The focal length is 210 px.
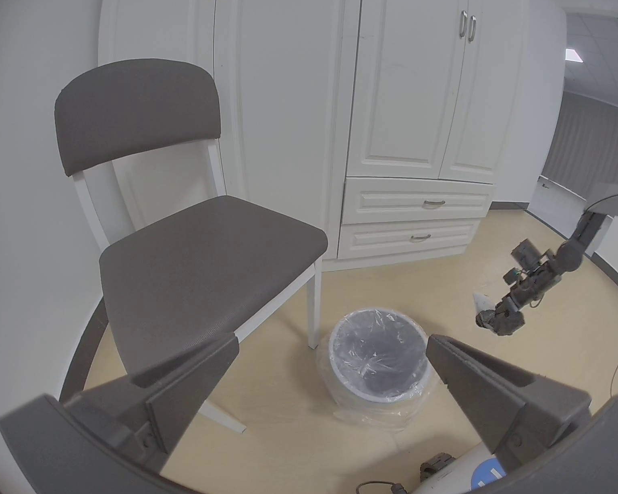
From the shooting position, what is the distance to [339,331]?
1.493 ft

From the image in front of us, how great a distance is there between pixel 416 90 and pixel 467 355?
76.7 centimetres

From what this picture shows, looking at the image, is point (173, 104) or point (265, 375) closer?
point (173, 104)

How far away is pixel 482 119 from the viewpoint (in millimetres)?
574

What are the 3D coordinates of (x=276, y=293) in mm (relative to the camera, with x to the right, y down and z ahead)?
(-49, 70, 310)

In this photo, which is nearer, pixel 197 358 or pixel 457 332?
pixel 197 358

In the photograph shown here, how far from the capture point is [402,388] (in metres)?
0.348

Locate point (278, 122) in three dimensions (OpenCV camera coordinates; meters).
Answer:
(-0.095, -0.360, 0.550)

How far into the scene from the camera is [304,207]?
0.731 metres

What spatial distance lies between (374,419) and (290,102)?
2.676ft

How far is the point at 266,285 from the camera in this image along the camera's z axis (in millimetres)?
299

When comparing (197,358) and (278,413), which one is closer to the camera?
(197,358)

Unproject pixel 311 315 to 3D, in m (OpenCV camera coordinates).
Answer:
(0.005, 0.181, 0.545)

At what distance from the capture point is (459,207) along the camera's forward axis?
80.2 centimetres

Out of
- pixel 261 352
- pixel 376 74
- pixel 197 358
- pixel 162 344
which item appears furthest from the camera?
pixel 261 352

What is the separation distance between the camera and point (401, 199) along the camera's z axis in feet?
2.448

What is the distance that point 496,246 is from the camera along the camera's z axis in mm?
1099

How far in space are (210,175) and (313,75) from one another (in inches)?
16.00

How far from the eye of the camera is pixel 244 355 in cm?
63.1

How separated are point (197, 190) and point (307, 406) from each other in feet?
2.405

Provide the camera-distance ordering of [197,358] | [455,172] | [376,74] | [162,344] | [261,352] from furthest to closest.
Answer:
[455,172]
[261,352]
[376,74]
[162,344]
[197,358]

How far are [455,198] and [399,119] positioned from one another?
1.477 ft

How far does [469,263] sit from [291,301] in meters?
0.983
